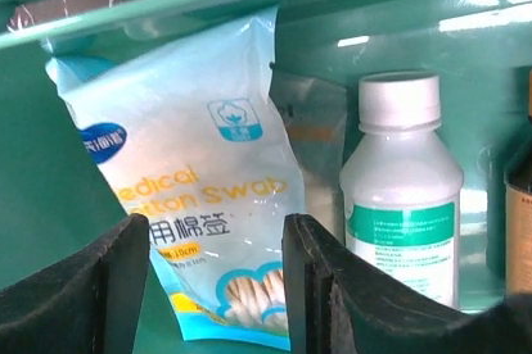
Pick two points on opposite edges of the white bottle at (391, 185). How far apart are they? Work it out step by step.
Actual span: about 4.2 cm
Edges: (340, 183), (460, 189)
Apparent span = sqrt((460 - 340)^2 + (189 - 183)^2) = 120 px
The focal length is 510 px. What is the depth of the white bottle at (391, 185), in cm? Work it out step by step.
Distance = focal length * actual span / apparent span = 510 * 4.2 / 120 = 17.9 cm
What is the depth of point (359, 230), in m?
0.188
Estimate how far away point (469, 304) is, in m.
0.225
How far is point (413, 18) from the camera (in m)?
0.200
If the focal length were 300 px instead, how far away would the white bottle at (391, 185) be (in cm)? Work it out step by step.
Distance = focal length * actual span / apparent span = 300 * 4.2 / 120 = 10.5 cm
